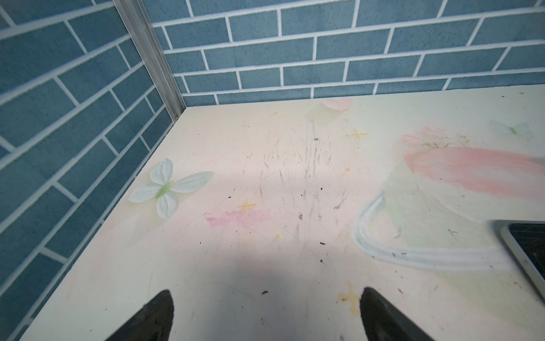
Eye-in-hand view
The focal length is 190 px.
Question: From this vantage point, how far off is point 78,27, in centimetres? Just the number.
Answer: 28.0

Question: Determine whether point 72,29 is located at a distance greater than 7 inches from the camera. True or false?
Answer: true

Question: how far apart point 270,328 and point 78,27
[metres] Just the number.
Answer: 0.444

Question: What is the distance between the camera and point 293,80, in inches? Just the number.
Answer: 15.4

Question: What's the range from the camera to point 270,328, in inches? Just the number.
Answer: 6.0

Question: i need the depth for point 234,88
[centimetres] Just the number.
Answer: 42.0

